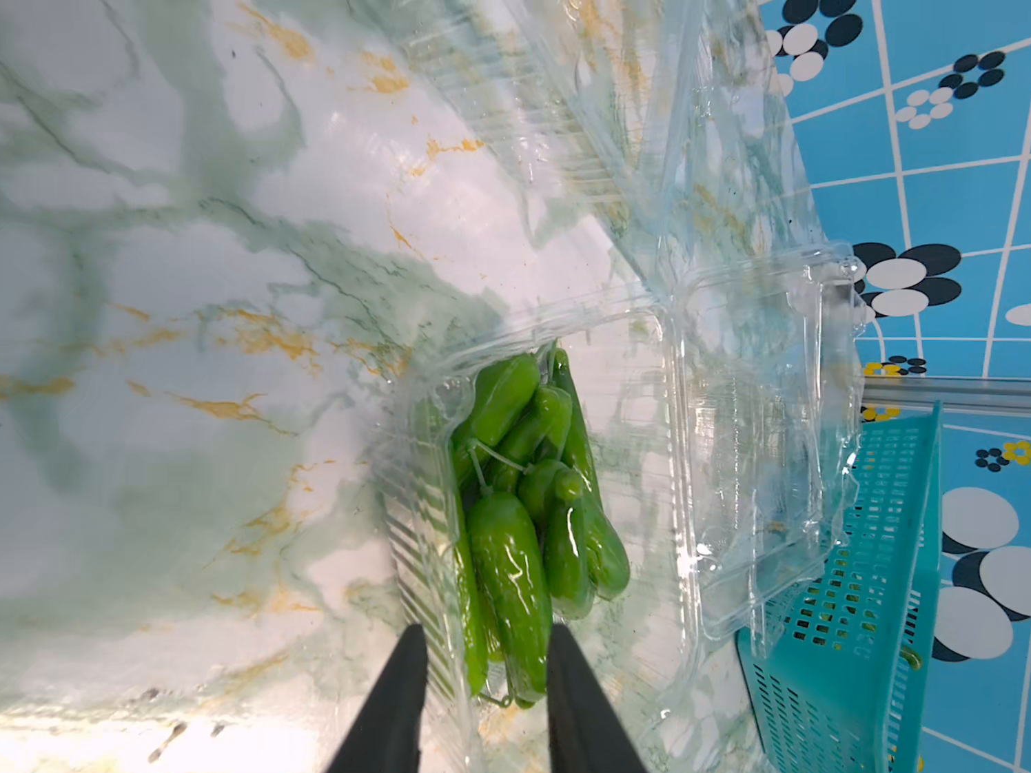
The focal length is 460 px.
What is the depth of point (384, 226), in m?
0.16
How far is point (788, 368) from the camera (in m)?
0.46
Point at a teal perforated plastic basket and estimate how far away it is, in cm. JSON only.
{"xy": [868, 701], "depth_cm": 30.3}
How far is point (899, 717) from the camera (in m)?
0.47
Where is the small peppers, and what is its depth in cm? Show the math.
Position in the image: (516, 515)
Edges: (492, 493), (538, 700)
Size in pixels = √((538 − 492)² + (700 − 493)²) = 212 px
True size ≈ 7.0 cm
Depth = focal length × true size ÷ size in pixels = 460 × 7.0 ÷ 212 = 15.2 cm
